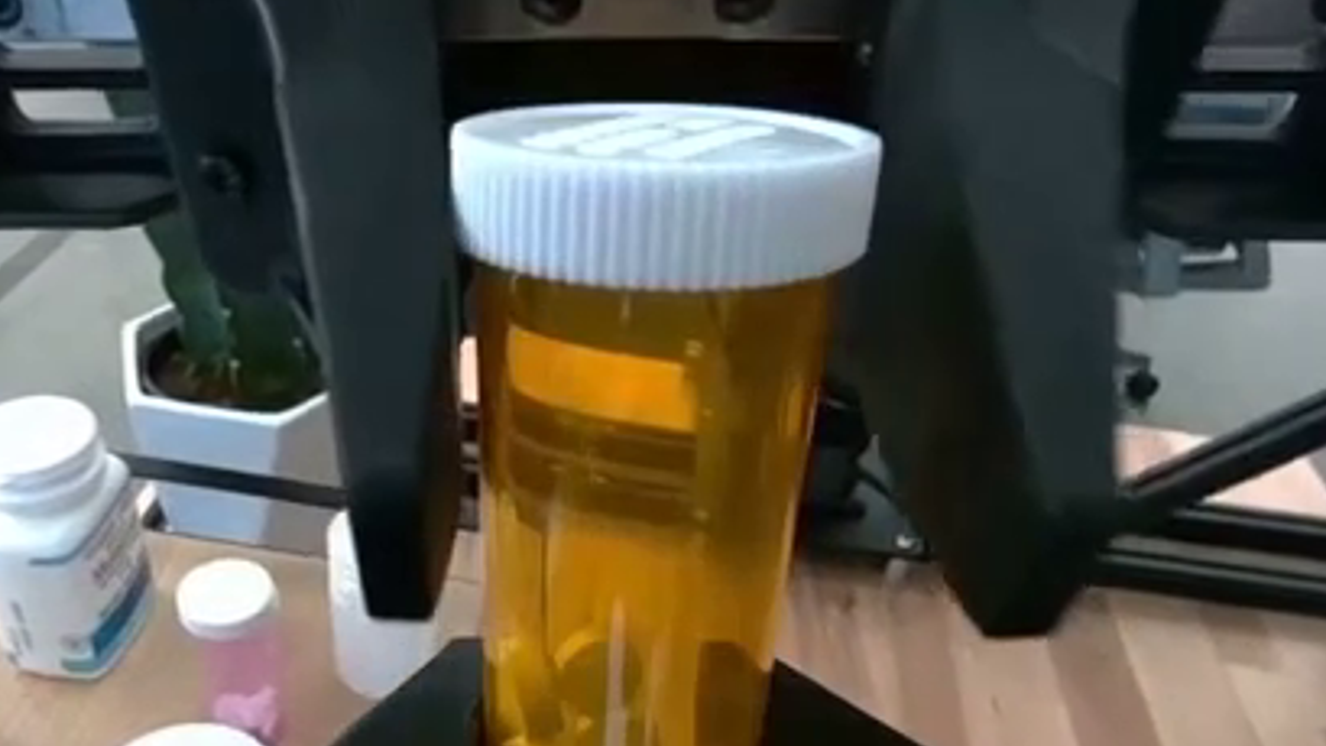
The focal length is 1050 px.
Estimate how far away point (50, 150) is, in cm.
14.5
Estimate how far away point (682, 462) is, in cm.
7.2
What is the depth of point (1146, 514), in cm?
59.4
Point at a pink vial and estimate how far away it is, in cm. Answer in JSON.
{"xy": [225, 591], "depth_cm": 30.2}
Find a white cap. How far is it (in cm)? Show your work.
Location: (663, 196)
Opposite edges: (455, 197), (873, 197)
Size in the image = 873 - 455 = 418 px
Real size ~ 2.7 cm
Distance from the camera = focal length * real size / size in the image = 1050 * 2.7 / 418 = 6.8 cm
